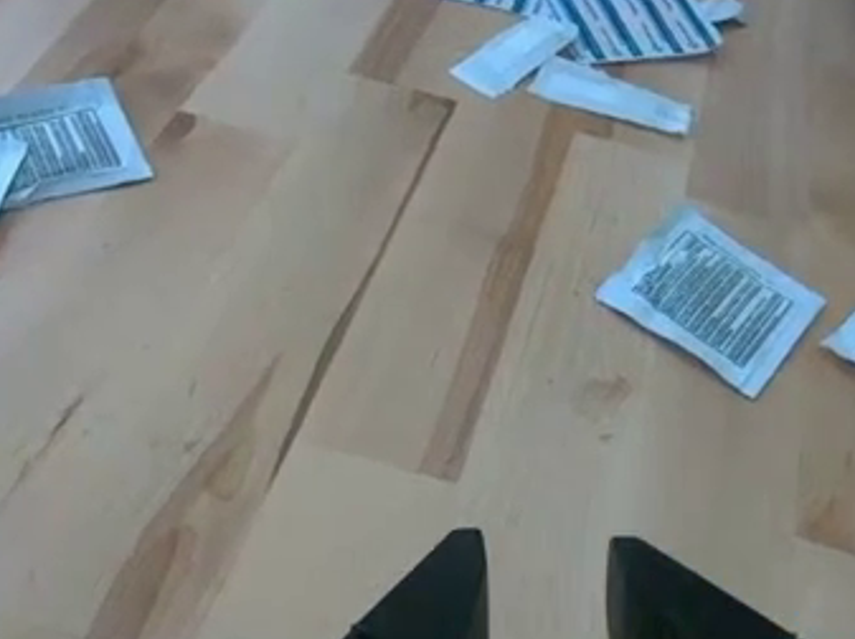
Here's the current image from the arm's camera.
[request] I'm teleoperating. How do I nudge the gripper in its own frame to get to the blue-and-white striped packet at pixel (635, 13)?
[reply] 0.052 m to the right; 0.100 m up; 0.281 m forward
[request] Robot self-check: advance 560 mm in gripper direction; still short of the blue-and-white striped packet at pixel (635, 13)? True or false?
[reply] False
